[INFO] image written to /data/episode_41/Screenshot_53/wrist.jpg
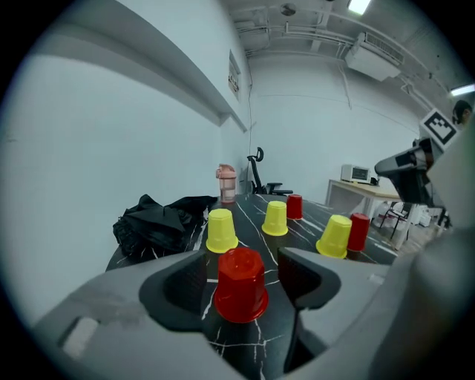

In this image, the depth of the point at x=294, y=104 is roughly 1.389 meters.
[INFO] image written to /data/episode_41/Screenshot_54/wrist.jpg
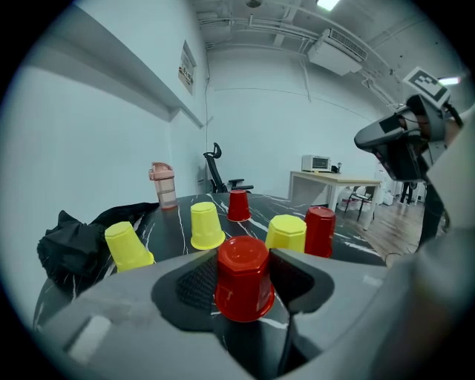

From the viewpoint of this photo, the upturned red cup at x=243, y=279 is 0.085 meters away.
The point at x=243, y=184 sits 1.768 meters from the camera.
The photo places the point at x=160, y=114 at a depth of 0.709 meters.
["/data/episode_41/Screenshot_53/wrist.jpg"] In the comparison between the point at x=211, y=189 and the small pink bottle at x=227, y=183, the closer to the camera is the small pink bottle at x=227, y=183.
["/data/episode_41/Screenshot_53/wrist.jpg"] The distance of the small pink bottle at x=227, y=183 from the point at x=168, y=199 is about 0.354 meters.
